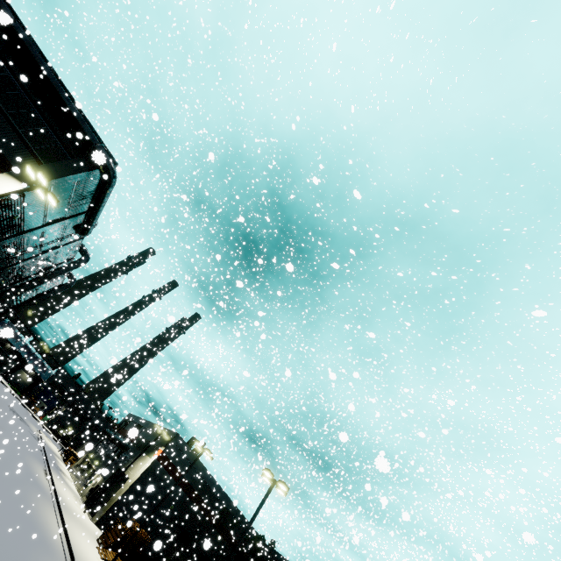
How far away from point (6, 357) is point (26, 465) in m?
16.1

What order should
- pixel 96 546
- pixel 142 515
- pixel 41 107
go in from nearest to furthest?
pixel 41 107, pixel 96 546, pixel 142 515

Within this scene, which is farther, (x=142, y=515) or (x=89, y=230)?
(x=142, y=515)

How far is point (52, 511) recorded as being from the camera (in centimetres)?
2131

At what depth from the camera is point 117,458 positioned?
130 ft

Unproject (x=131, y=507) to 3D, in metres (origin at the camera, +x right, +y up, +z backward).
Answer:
(-16.79, -25.56, -31.52)

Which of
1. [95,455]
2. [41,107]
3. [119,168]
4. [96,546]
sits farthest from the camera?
[95,455]

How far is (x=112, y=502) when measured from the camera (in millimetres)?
30625

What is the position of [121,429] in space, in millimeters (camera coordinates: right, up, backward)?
(-27597, -25773, -48656)

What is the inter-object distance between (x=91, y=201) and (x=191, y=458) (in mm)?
33013

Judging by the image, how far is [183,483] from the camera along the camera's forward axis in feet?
117

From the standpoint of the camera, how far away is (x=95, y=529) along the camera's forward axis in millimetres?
27312

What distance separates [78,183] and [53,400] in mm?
82231

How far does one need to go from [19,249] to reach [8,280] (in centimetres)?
1000

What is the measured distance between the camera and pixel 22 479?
21.1m

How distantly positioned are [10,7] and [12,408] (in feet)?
179

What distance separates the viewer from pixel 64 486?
30562 millimetres

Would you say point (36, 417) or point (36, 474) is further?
point (36, 417)

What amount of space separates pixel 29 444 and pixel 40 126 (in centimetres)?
3707

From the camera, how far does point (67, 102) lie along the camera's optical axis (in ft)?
58.2

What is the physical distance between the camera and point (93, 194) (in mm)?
21281

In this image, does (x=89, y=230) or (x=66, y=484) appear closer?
(x=89, y=230)

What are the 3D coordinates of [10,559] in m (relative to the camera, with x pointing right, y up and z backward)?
(-11.04, -11.43, -11.48)
